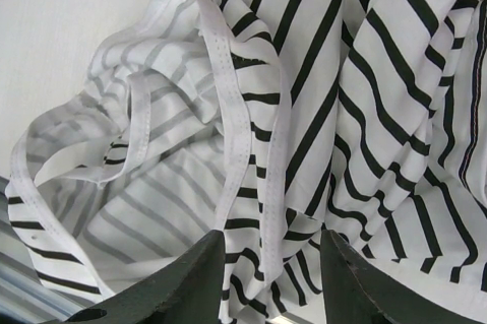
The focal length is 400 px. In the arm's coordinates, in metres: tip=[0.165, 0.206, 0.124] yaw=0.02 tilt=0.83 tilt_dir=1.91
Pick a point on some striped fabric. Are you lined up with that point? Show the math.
Striped fabric: at (280, 103)
Where the gripper would land if lowered vertically: (307, 212)
Error right in the image ≈ -0.009 m
Error up in the image ≈ 0.053 m
Image right, in the arm's axes = (cos(yaw), sin(yaw)) = (cos(0.02), sin(0.02)) = (1.000, 0.020)
Image up, in the arm's axes = (-sin(yaw), cos(yaw)) = (-0.020, 1.000)
Move = error right × image right + error up × image up = -0.009 × (1.000, 0.020) + 0.053 × (-0.020, 1.000) = (-0.010, 0.053) m
Goal = tip + move = (0.165, 0.206) + (-0.010, 0.053) = (0.155, 0.259) m
Distance to move = √((-0.010)² + 0.053²) = 0.054 m
Lined up (within 0.02 m)? 0.054 ≥ 0.02, so no
